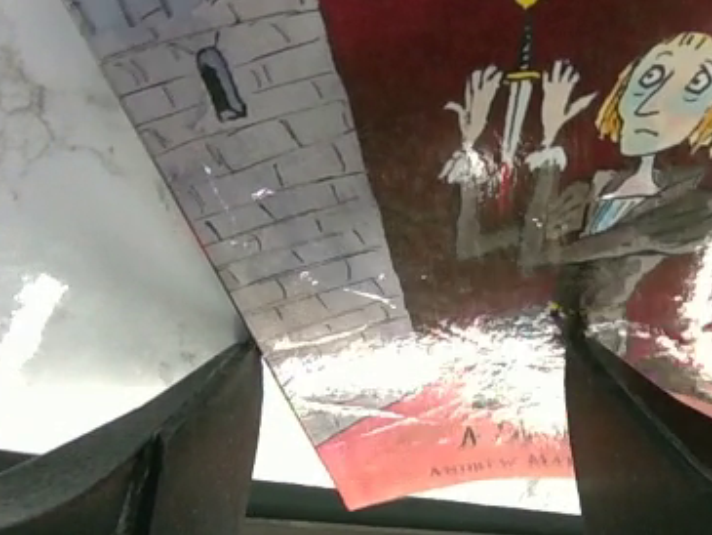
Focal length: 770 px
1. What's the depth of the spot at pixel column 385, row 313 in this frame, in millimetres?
I'd estimate 143mm.
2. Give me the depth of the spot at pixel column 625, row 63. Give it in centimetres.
Close to 10.8cm.
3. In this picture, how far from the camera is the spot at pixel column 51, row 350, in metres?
I'd say 0.137m.
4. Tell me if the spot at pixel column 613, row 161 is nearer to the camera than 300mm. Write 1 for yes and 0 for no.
1
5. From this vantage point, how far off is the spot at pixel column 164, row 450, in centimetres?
Maybe 9.7cm.
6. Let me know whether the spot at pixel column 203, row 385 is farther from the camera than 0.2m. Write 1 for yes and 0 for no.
0
